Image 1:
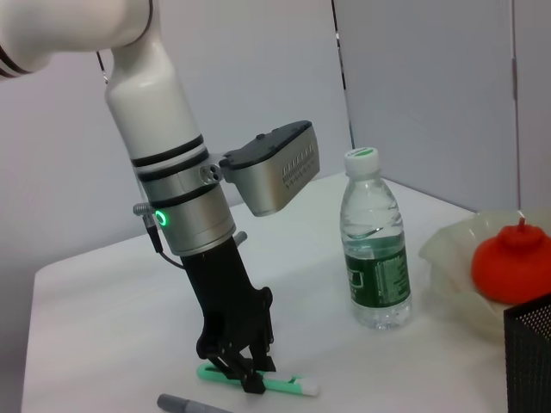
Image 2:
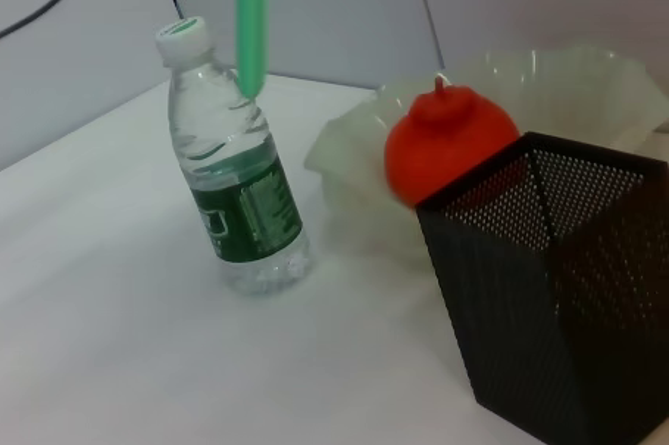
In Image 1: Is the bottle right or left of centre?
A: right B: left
A
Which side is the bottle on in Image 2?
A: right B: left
B
